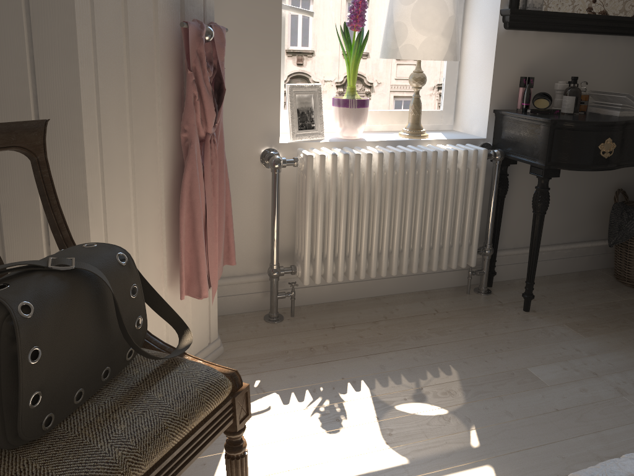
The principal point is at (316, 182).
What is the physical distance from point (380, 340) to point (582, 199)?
135cm

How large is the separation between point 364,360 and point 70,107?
1.26 m

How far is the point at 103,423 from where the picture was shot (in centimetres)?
83

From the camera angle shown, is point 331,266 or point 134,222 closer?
point 134,222

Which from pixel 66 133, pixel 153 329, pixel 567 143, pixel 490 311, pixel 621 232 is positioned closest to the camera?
pixel 66 133

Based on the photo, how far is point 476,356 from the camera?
1960mm

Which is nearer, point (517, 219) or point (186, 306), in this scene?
point (186, 306)

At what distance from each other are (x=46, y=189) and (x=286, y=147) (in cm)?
113

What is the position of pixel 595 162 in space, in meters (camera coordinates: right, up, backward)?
(1.07, 0.08, -2.11)

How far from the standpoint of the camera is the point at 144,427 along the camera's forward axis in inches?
33.1

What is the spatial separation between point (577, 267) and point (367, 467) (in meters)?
1.83

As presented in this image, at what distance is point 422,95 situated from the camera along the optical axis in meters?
2.56

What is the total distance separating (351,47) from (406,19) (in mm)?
241

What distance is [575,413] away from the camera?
166 centimetres

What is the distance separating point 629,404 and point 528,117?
1.08 metres

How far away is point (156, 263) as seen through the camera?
5.18 ft

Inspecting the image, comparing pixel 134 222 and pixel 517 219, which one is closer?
pixel 134 222

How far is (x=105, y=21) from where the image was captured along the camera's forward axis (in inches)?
51.1

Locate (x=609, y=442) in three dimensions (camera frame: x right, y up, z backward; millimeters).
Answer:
(825, -732, -1540)

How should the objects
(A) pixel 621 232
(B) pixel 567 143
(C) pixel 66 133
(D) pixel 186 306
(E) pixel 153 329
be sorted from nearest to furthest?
(C) pixel 66 133, (E) pixel 153 329, (D) pixel 186 306, (B) pixel 567 143, (A) pixel 621 232

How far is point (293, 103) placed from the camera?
215 centimetres

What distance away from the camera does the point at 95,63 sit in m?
1.29

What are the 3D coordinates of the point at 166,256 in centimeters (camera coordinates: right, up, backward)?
(-44, -22, -161)
